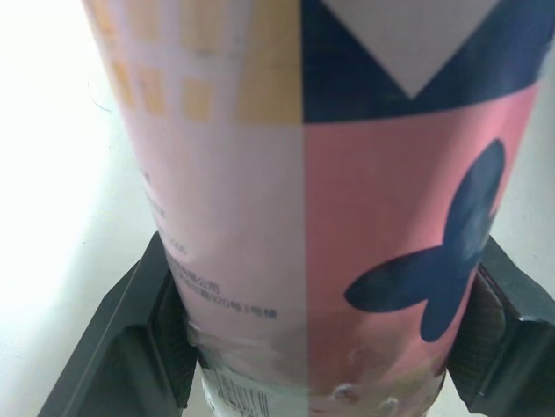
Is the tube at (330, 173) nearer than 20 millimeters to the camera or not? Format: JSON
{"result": false}

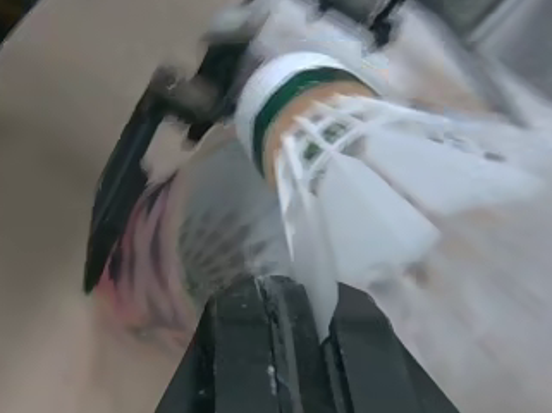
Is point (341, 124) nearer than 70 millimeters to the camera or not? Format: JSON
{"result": false}

